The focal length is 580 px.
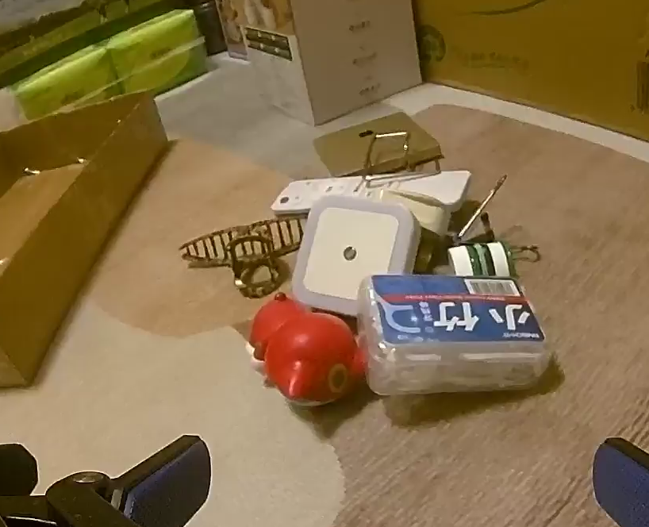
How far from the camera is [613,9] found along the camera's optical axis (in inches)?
15.24

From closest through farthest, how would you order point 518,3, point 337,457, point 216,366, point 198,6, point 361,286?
point 337,457
point 361,286
point 216,366
point 518,3
point 198,6

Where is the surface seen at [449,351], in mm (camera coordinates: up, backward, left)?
(-39, -253, -54)

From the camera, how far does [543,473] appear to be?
8.97 inches

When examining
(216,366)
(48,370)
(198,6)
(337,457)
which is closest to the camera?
(337,457)

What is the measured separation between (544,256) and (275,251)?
0.581 ft

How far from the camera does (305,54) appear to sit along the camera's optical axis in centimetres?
52.3

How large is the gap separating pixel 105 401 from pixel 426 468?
191 mm

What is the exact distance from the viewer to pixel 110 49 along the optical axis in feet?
2.298

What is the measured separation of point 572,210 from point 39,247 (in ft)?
1.200

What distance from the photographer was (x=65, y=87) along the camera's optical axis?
681mm

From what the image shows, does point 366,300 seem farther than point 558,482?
Yes

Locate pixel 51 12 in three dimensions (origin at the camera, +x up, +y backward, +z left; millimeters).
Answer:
(334, -683, 372)

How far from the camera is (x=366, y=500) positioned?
0.243 metres

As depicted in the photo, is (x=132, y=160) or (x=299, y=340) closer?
(x=299, y=340)

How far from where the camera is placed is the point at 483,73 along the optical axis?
53.6 cm

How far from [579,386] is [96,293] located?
332mm

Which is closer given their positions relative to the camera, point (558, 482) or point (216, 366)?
point (558, 482)

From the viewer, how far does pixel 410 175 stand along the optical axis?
415 millimetres

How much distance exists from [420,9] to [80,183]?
1.192 ft

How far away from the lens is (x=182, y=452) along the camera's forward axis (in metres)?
0.117

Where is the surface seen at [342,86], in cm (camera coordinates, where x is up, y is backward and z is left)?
(17.2, -55.9, -1.5)
